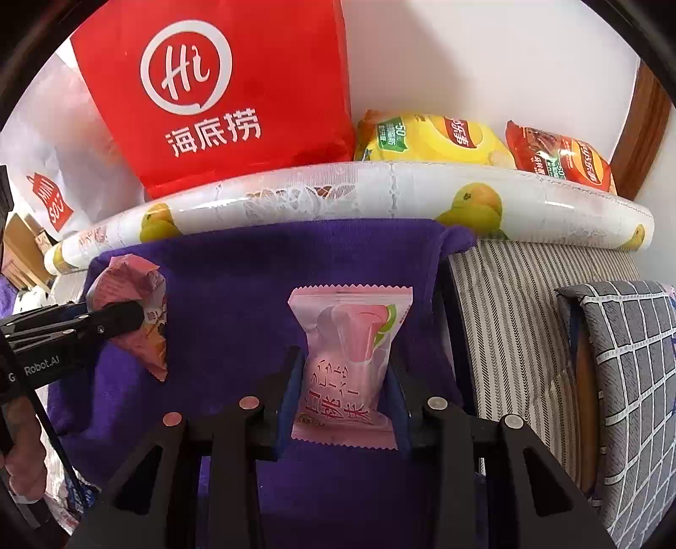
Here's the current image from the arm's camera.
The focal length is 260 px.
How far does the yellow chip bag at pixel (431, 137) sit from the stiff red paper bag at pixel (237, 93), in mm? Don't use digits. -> One hundred sixty-nine millimetres
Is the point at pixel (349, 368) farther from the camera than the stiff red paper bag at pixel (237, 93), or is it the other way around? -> The stiff red paper bag
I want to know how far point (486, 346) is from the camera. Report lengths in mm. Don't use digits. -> One hundred fifty-six millimetres
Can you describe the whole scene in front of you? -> A pink packet sits between the dark jaws of my gripper, above a purple cloth. Behind it are a patterned white roll, a large red bag with white lettering, and two snack-like packets in yellow and red. Striped and checked fabrics are on the right, and another dark gripper device with a pink packet is on the left.
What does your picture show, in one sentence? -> It shows a pink packet between two dark gripper jaws over a purple cloth, with colourful bags and packets behind it.
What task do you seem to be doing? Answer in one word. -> Grasping
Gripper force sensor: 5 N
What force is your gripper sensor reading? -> My gripper force sensor reads 5 N.
